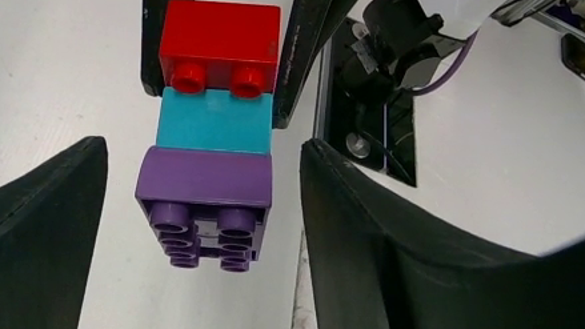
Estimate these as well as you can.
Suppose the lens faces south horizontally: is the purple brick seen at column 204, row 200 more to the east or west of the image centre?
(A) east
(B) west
(A) east
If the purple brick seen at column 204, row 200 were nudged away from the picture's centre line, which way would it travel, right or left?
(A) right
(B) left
(B) left
